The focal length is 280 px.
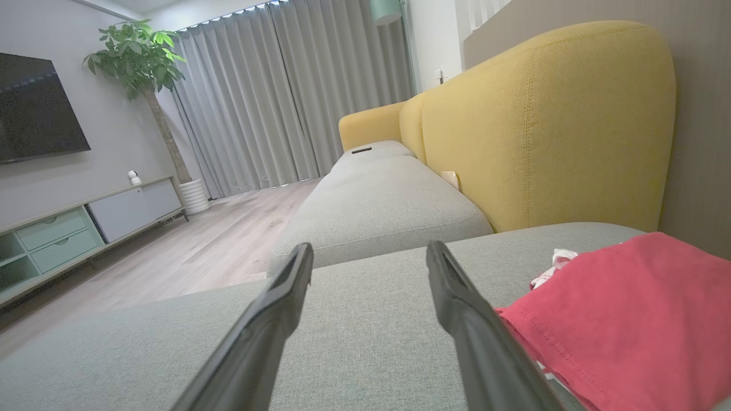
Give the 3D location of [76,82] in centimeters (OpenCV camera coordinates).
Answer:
(-249.5, -125.7, 228.5)

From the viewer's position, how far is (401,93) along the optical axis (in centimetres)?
347.9

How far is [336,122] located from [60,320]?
312.3cm

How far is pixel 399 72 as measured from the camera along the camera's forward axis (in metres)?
3.397

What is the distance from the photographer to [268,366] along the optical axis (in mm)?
69

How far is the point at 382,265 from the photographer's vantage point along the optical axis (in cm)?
43.1

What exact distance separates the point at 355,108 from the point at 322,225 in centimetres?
318.1

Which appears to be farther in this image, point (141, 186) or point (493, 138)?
point (141, 186)

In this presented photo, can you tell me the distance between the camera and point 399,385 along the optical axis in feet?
0.740

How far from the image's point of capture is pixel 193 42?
3296 mm

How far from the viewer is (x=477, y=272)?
354mm

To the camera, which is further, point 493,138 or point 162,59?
point 162,59

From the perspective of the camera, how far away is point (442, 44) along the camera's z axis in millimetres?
1932

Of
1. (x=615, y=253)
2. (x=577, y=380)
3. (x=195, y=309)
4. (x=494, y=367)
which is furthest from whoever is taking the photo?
(x=195, y=309)

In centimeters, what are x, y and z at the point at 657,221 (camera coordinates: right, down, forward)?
(60.0, -1.3, 55.5)

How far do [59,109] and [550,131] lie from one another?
125.24 inches

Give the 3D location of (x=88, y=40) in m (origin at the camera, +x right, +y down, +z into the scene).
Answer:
(-2.570, -1.740, 2.433)

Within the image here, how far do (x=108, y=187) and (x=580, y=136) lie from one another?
334.2 cm

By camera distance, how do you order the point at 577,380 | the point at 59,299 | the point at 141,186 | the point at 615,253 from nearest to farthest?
the point at 577,380
the point at 615,253
the point at 59,299
the point at 141,186

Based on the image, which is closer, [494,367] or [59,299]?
[494,367]

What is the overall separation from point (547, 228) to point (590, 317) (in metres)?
0.322

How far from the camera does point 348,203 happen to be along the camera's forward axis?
0.833 metres

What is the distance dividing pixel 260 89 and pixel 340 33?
117.5 centimetres
